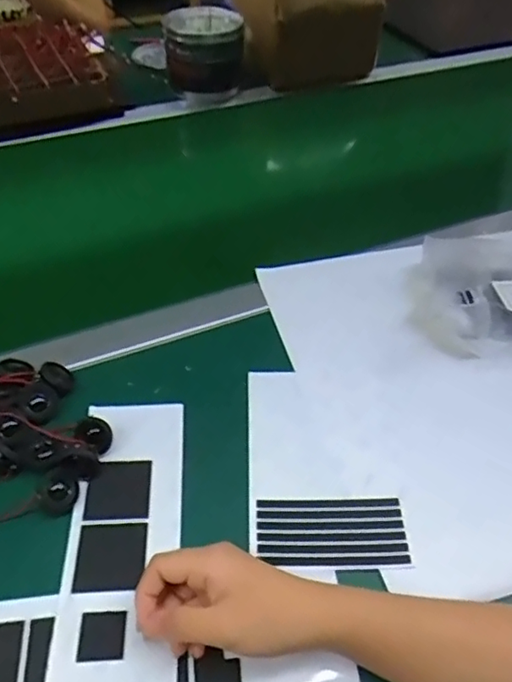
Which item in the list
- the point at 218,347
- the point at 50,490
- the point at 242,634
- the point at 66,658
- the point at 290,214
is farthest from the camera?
the point at 290,214

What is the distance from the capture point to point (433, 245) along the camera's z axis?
0.594m

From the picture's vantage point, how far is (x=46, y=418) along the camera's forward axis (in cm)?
47.7

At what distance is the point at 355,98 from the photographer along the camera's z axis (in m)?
1.066

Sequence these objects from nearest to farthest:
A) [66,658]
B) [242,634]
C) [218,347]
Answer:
1. [242,634]
2. [66,658]
3. [218,347]

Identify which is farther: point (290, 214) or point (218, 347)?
point (290, 214)

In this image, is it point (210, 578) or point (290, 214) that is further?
point (290, 214)

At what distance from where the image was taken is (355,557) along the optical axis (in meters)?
0.412

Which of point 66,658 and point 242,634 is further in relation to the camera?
point 66,658

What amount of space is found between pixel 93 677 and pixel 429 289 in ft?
1.456

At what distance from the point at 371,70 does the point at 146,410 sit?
31.48 inches

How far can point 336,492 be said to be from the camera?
442 mm

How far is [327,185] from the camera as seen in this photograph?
125.5 cm

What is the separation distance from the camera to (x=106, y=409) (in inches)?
19.16

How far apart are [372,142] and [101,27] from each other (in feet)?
1.954

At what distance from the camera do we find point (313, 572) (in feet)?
1.332

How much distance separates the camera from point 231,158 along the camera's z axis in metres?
1.023

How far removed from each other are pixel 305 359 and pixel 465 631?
26.1 cm

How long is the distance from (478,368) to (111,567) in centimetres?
36.6

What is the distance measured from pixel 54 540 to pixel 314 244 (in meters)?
1.027

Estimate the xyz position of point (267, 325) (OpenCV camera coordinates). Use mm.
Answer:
(12, -15, 569)

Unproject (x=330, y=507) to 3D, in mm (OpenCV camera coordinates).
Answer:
(58, 129, 435)

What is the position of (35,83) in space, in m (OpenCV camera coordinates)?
(-0.313, -0.366, 0.796)
